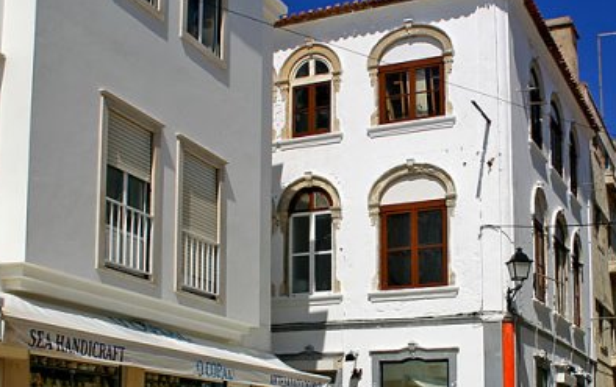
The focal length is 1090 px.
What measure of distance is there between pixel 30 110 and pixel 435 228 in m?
12.4

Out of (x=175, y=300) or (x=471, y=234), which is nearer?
(x=175, y=300)

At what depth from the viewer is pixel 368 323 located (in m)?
23.9

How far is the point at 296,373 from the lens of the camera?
59.9ft

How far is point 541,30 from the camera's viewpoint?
26.2m

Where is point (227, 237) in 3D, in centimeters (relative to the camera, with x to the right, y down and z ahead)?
(-132, 74, 1812)

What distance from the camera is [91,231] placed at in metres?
14.4

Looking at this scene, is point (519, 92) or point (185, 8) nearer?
point (185, 8)

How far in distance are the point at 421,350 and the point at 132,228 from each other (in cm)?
960

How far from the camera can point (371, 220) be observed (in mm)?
24572

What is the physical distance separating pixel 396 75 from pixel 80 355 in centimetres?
1430

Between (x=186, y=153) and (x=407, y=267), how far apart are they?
840 cm

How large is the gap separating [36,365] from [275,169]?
507 inches

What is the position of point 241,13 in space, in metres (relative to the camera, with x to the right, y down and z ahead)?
(-1.16, -3.20, 19.58)

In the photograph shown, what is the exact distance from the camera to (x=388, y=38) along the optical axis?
82.3 feet

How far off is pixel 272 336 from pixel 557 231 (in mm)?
8433

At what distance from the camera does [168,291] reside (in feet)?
53.1

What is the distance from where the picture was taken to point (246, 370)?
53.4 ft

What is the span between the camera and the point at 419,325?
76.5 ft

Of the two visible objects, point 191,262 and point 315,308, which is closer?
point 191,262

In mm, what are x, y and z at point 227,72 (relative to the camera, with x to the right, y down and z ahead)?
(-1359, -2061, 18801)
